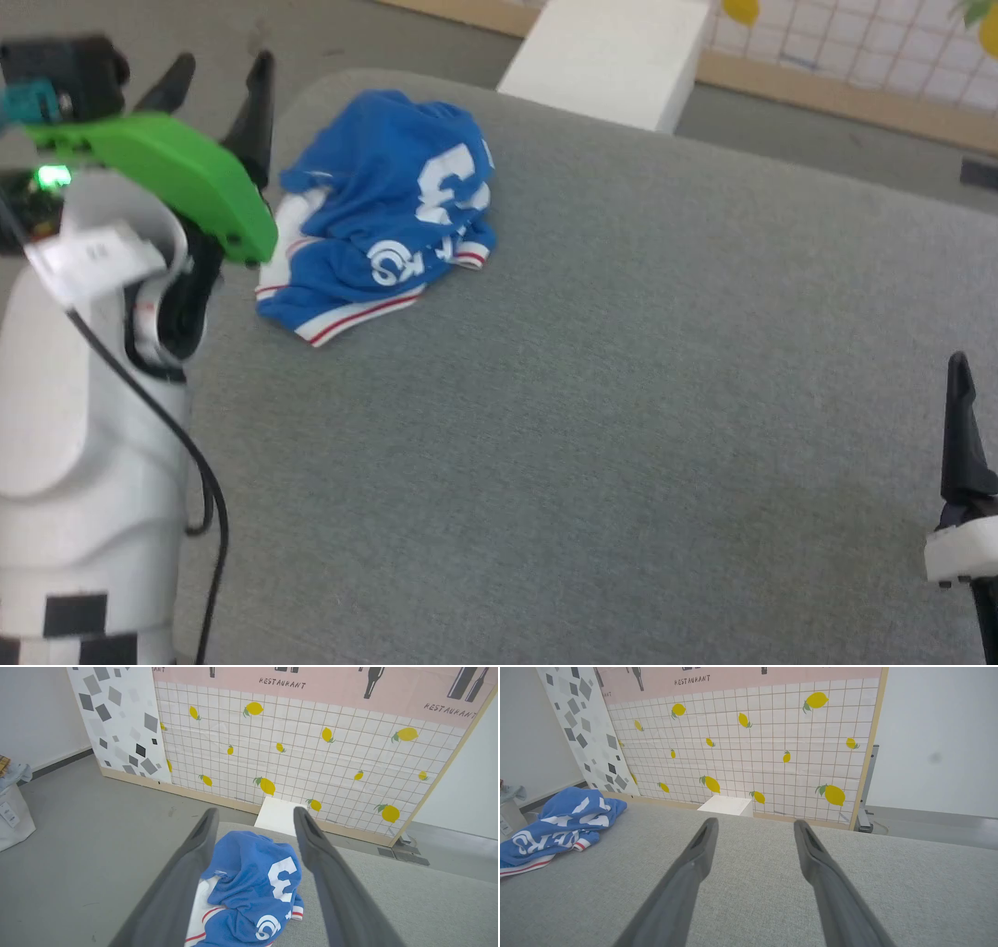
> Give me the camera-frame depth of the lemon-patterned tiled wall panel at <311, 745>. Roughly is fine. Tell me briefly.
Depth: 80 cm.
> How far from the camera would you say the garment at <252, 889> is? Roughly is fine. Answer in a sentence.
I'd estimate 30 cm.
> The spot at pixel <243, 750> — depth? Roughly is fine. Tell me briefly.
Roughly 89 cm.
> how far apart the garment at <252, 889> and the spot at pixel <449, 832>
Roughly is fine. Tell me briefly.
Looks like 136 cm.
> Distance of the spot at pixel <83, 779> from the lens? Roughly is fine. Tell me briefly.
About 126 cm.
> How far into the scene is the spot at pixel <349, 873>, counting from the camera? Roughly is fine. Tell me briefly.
Roughly 7 cm from the viewpoint.
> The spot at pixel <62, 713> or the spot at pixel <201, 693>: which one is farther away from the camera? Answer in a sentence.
It would be the spot at pixel <62, 713>.
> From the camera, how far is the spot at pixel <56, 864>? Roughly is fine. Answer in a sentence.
It's roughly 76 cm from the lens.
